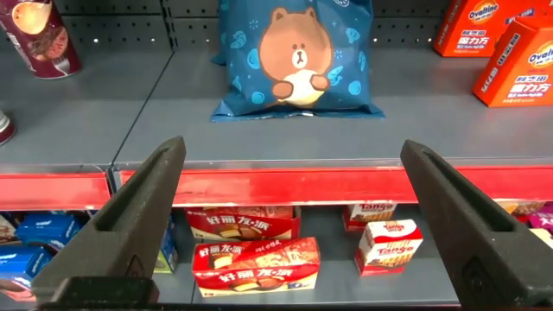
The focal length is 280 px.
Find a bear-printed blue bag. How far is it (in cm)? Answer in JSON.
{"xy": [296, 47], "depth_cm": 32.3}
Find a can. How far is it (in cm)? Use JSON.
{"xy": [31, 22], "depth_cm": 37.1}
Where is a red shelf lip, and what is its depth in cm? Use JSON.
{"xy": [31, 191], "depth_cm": 29.1}
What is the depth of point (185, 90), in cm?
39.6
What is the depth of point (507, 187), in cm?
29.7
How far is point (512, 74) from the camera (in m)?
0.328
